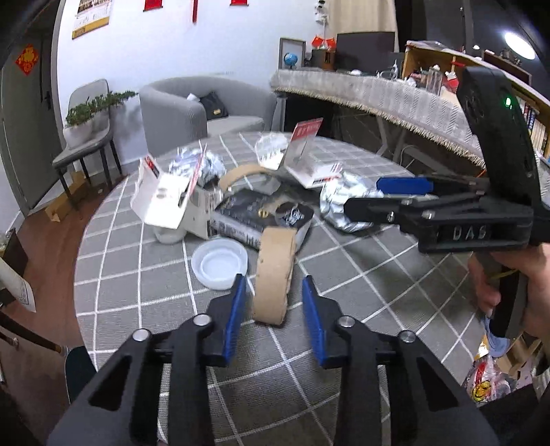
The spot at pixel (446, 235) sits 7.9 centimetres from the camera.
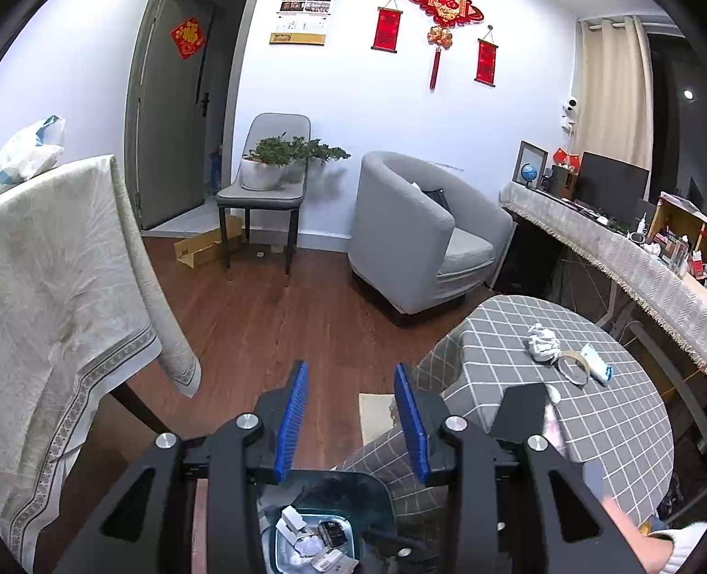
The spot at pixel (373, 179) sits 111.4 centimetres from the camera.
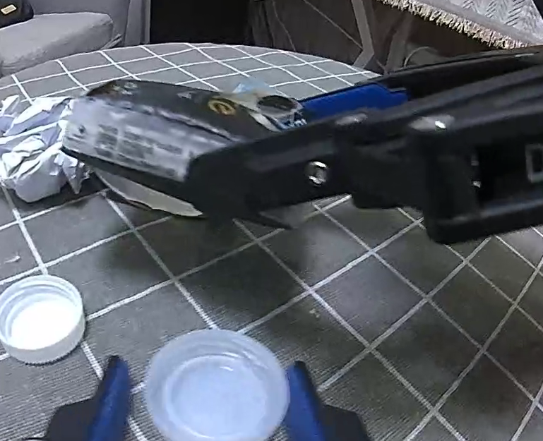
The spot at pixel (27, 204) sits 17.3 centimetres from the camera.
